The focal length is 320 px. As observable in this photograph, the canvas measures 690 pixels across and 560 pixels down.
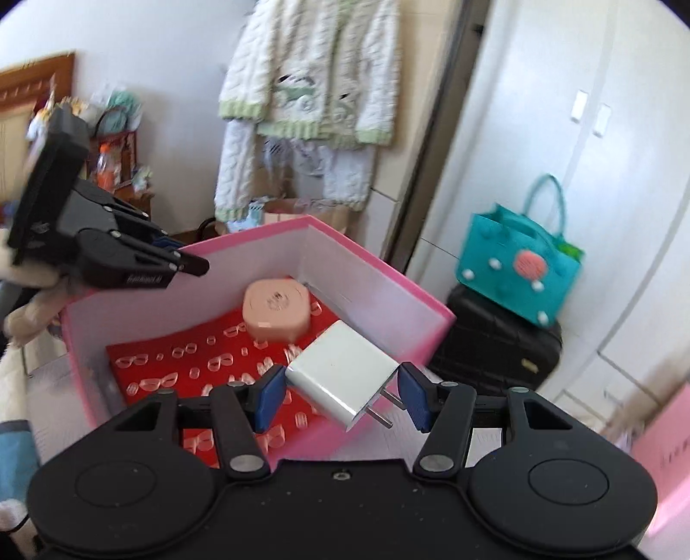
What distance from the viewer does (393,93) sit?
88.1 cm

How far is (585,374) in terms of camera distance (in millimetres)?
796

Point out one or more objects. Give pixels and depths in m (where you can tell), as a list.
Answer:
- white charger (343, 371)
- pink box (388, 276): 0.323 m
- peach compact (276, 312): 0.333 m

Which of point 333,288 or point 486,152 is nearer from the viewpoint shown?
point 333,288

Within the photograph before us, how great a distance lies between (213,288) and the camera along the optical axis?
12.82 inches

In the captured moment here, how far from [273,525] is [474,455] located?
0.989 ft

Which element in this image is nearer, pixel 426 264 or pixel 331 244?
pixel 331 244

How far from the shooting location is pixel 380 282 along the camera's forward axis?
1.088 ft

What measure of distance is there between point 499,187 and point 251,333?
812 millimetres

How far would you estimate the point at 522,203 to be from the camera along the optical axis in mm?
777

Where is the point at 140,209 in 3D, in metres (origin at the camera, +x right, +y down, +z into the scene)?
(-0.689, -0.308, 0.928)

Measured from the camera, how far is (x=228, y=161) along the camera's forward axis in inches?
34.19

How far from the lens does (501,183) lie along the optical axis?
79.6 cm

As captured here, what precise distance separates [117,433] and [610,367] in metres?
1.14

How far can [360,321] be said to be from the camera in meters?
0.36

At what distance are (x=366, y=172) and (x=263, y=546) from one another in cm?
123.3

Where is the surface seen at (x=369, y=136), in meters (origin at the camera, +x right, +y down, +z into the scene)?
(0.097, -0.526, 0.945)

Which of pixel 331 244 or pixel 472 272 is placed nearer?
pixel 331 244
